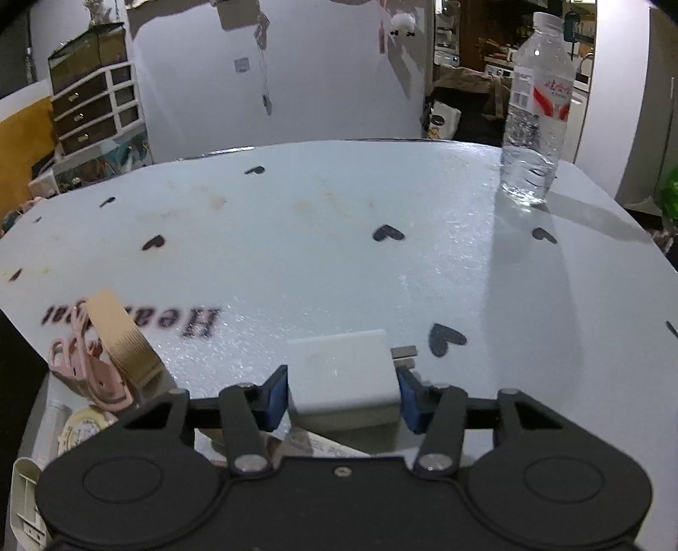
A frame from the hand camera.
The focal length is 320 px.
object width the white charger at pixel 343,377: 4 centimetres
proximity winner the table at pixel 322,237 vs the white charger at pixel 343,377: the white charger
depth of the tan tape roll at pixel 121,339: 14 centimetres
